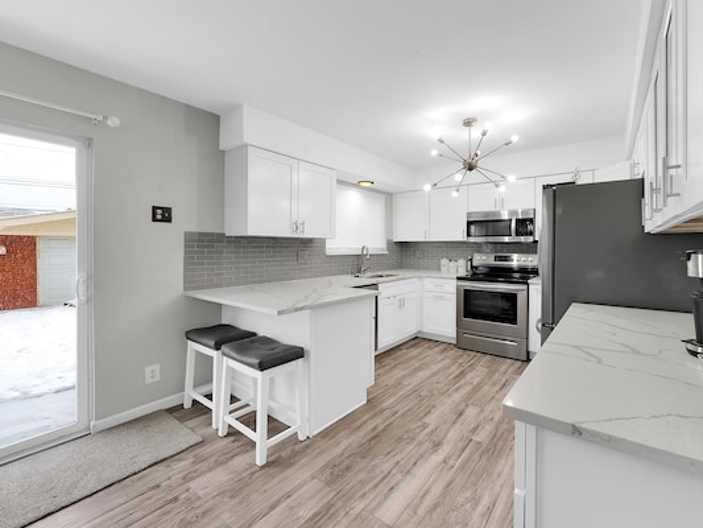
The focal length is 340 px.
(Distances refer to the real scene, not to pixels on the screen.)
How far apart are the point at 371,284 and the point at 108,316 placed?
2417 mm

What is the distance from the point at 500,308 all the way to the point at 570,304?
196 cm

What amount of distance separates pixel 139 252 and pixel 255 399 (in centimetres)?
143

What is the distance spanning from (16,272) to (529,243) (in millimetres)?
4934

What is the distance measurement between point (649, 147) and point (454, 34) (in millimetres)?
1146

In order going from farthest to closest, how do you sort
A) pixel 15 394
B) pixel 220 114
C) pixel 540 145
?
pixel 540 145 > pixel 220 114 > pixel 15 394

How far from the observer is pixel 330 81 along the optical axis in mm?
2475

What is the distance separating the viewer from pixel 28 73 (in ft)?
6.76

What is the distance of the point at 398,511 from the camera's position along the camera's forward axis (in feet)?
5.56

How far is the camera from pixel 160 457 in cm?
208

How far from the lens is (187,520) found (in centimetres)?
163

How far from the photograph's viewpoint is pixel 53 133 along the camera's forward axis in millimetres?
2214

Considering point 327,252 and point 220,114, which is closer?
point 220,114

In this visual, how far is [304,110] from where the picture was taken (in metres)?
2.96

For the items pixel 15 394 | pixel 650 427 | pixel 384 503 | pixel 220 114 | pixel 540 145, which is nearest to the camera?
pixel 650 427

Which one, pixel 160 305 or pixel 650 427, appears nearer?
pixel 650 427

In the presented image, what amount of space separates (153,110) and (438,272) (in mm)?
3981

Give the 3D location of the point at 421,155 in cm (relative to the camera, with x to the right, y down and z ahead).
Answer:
(88, -138, 436)

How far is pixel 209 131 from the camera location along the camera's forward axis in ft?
9.70

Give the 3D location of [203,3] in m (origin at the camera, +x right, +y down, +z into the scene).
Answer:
(-0.73, -1.29, 1.70)

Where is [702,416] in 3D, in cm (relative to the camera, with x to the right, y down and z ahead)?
(72, 31, 72)

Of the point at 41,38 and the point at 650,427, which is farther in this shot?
the point at 41,38

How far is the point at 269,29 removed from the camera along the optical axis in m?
1.90
